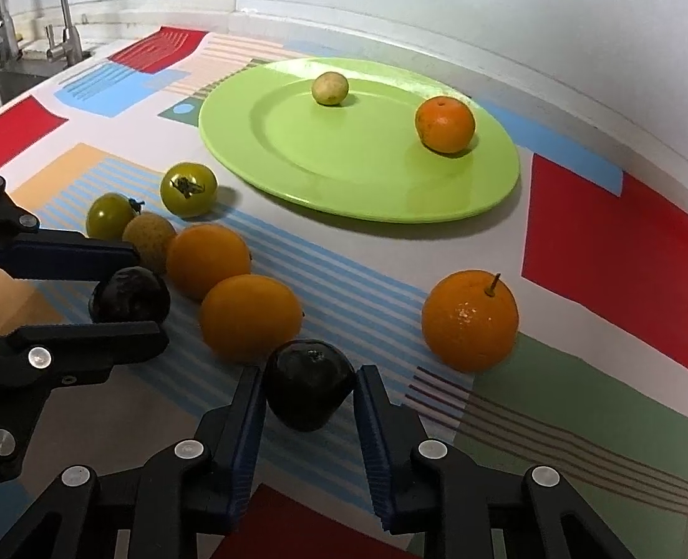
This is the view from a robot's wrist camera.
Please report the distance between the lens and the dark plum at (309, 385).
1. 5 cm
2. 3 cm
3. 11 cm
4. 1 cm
3.

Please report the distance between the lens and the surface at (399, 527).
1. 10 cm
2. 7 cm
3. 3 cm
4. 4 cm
2.

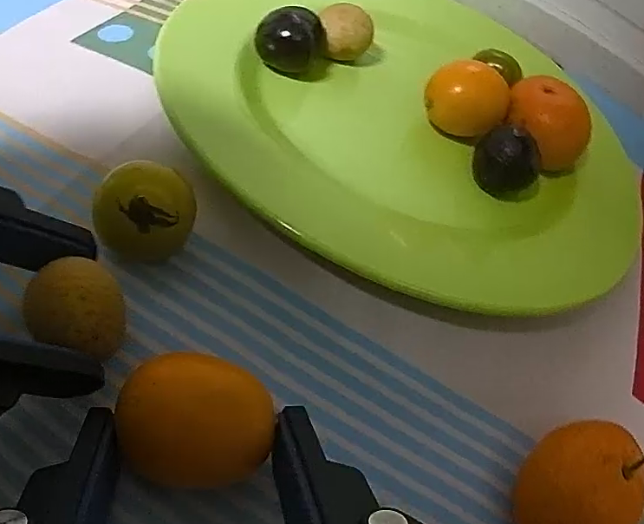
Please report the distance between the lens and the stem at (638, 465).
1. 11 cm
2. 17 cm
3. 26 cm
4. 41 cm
1.

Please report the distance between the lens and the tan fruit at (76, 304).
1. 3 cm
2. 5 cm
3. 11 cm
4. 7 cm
3.

